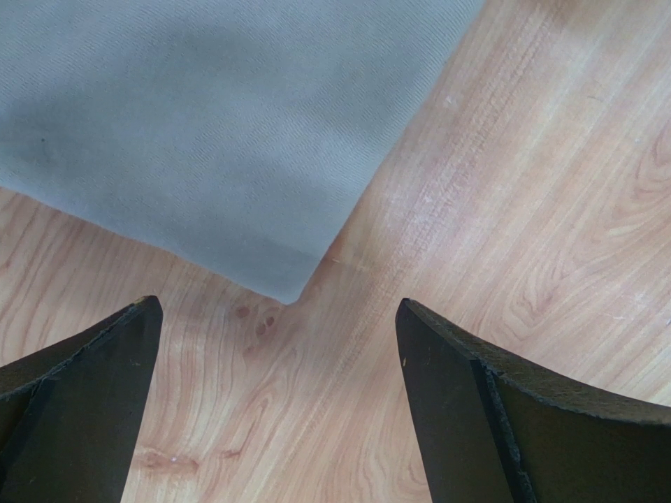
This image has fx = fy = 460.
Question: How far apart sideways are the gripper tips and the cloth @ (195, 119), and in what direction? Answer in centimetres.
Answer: Left by 2.6 cm

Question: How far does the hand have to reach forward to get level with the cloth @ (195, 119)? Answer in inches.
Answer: About 1.6 in

